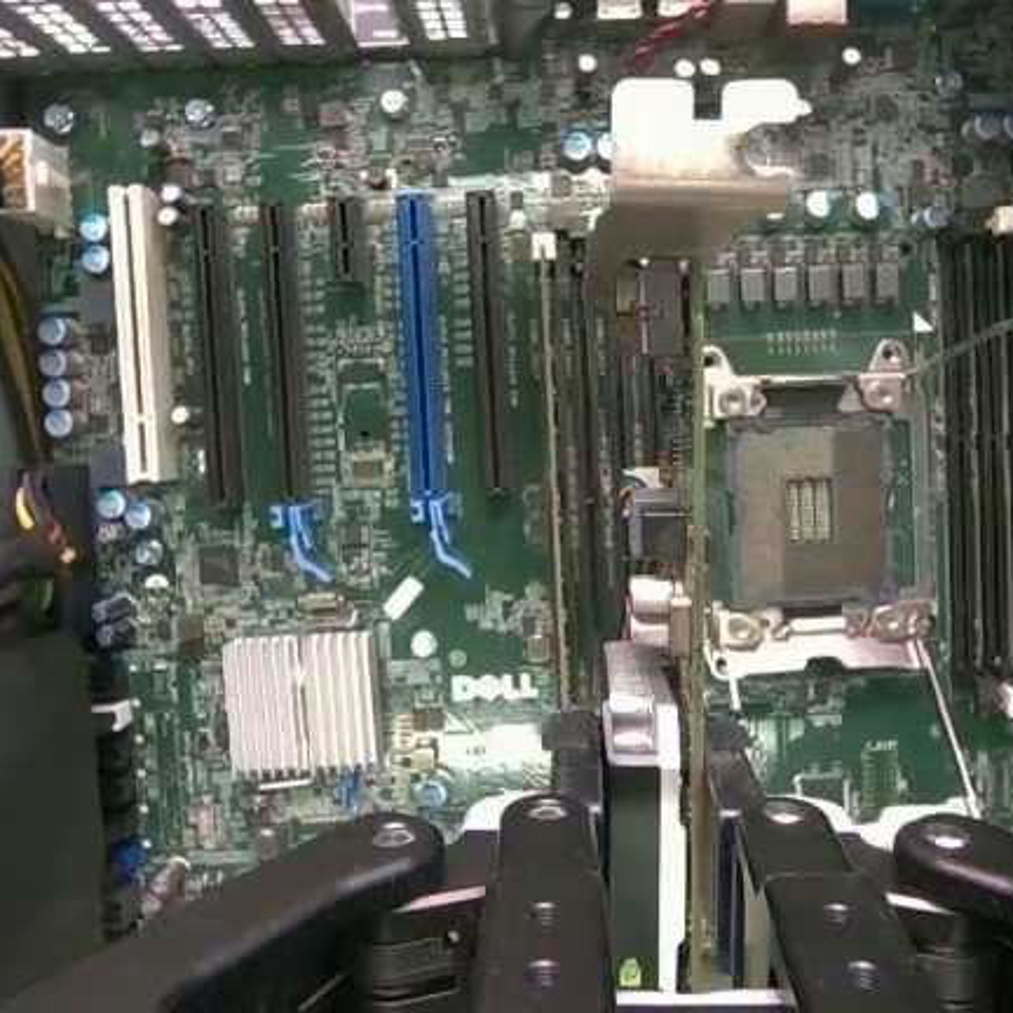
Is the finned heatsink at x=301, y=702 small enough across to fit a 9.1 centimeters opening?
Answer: yes
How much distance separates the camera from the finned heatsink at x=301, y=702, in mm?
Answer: roughly 276 millimeters
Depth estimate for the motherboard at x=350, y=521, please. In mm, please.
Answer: roughly 282 millimeters
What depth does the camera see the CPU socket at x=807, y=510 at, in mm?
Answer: roughly 286 millimeters
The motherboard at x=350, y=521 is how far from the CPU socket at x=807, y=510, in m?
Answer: roughly 0.141 meters
